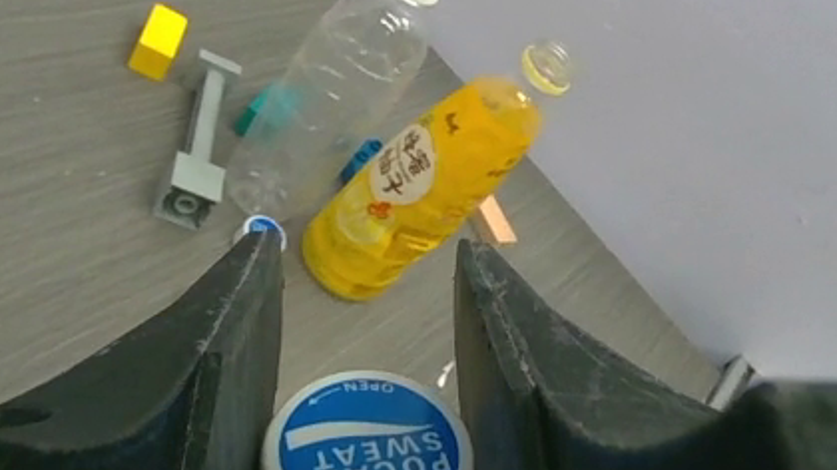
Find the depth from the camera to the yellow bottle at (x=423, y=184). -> 494 mm
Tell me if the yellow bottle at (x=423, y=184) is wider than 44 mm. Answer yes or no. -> yes
